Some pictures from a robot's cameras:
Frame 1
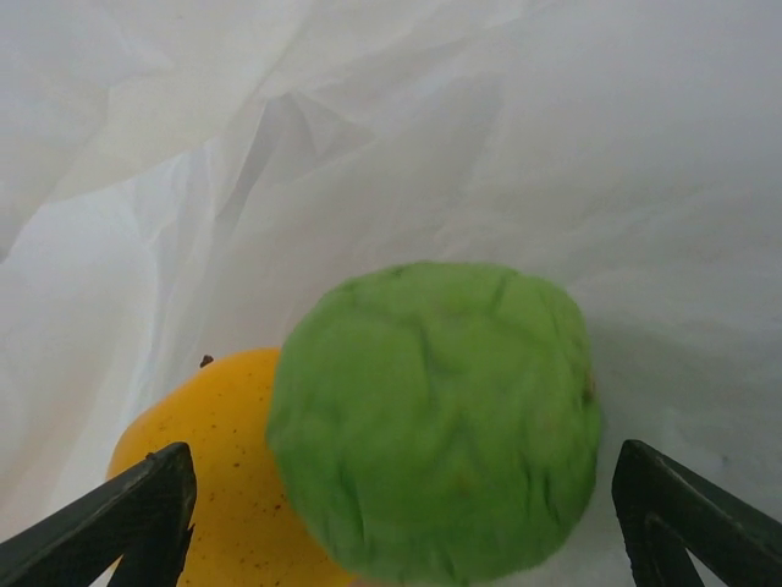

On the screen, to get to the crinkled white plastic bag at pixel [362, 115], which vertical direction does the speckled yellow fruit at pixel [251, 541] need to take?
up
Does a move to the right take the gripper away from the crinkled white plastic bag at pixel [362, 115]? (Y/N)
Y
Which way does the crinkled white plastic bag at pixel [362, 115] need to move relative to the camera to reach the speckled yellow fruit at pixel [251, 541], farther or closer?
closer
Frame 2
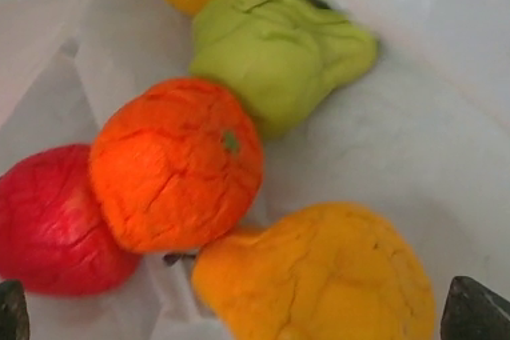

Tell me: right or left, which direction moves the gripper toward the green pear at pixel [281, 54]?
right
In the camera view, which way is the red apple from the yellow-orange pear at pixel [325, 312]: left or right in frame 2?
left
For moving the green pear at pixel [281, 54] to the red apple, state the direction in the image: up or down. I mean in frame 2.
down
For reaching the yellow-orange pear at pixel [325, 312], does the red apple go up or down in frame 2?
down
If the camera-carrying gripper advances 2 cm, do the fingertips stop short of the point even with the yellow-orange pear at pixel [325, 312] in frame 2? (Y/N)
Y
